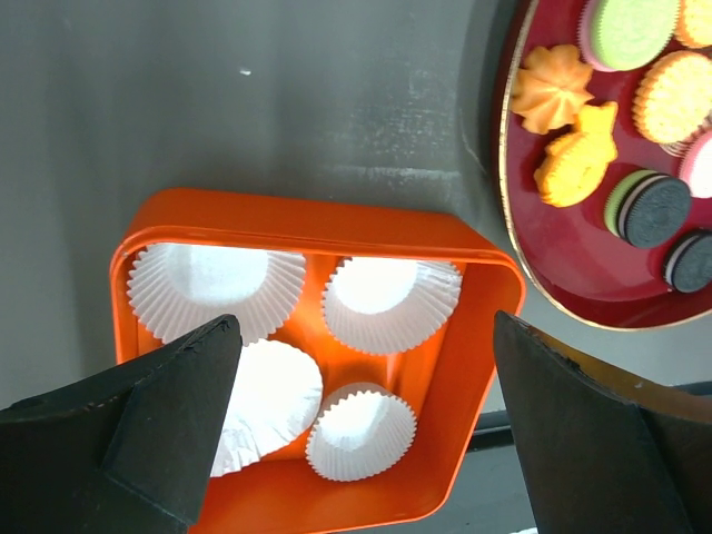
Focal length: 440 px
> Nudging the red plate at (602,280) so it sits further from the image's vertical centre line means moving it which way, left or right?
right
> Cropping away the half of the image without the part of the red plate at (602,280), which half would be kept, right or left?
right
